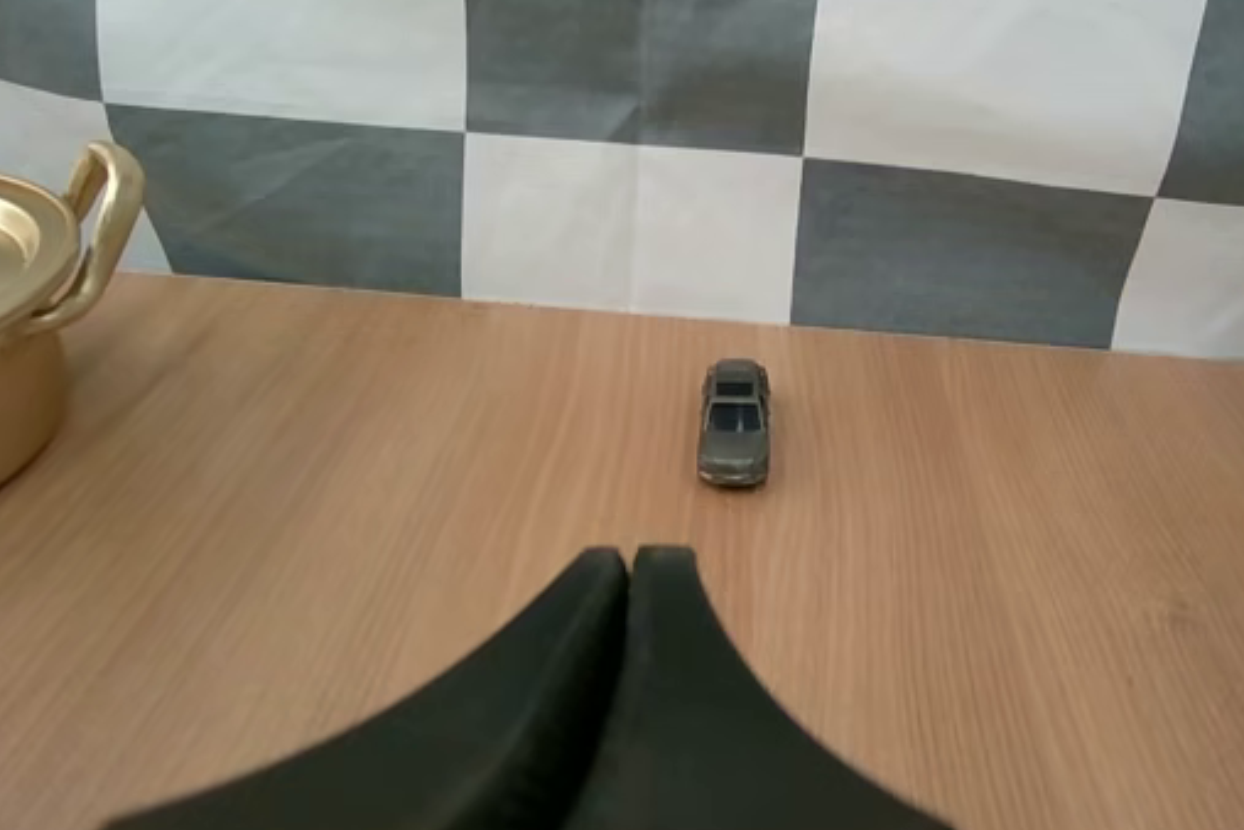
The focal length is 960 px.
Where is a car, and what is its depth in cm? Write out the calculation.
Pixel: (732, 428)
Edge pixels: (700, 423), (769, 423)
Size in the image = 769 - 700 = 69 px
Real size ≈ 2.6 cm
Distance from the camera = focal length × real size / size in the image = 960 × 2.6 / 69 = 36.2 cm
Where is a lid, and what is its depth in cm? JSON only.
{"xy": [13, 232], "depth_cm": 34.2}
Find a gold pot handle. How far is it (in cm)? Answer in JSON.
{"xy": [106, 170], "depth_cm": 35.3}
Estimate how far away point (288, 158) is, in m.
0.44
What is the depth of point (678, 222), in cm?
44.9
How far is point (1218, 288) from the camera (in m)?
0.44
